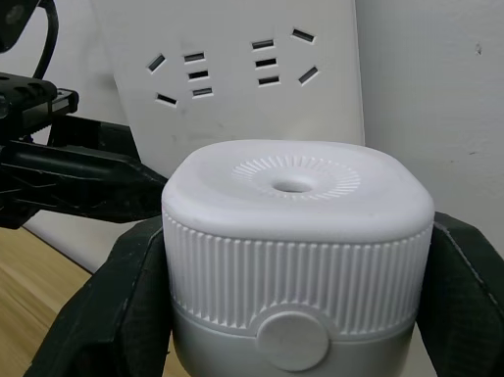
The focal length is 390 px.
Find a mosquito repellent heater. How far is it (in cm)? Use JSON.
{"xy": [296, 252], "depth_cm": 6.5}
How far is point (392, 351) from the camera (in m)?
0.075
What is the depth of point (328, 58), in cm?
12.1
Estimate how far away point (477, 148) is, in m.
0.149
